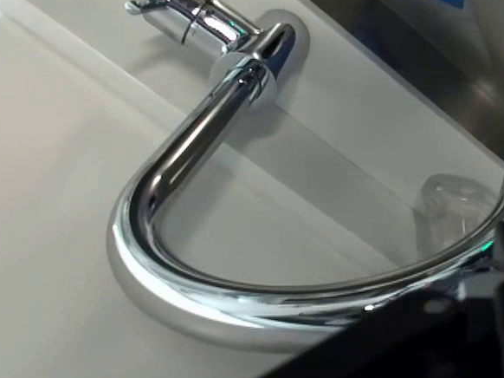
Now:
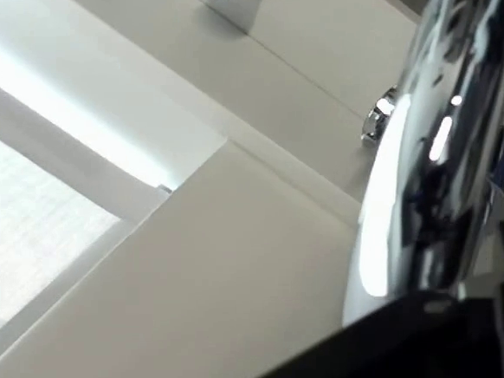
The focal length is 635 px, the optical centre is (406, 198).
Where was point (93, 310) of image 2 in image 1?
out of view
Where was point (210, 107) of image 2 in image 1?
out of view
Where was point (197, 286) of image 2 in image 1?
out of view
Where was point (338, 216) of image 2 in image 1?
[126, 100]
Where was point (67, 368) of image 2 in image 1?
out of view
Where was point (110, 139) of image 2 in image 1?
out of view
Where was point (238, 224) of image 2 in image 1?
[7, 88]
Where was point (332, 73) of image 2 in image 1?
out of view
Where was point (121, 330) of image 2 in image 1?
out of view
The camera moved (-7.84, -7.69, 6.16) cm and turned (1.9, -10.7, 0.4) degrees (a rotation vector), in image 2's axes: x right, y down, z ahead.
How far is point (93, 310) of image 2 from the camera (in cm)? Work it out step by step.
Same point in image 1: out of view, so can't triangulate
Depth ≈ 33.8 cm
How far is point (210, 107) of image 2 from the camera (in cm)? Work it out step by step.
Same point in image 1: out of view, so can't triangulate
Depth ≈ 46.9 cm
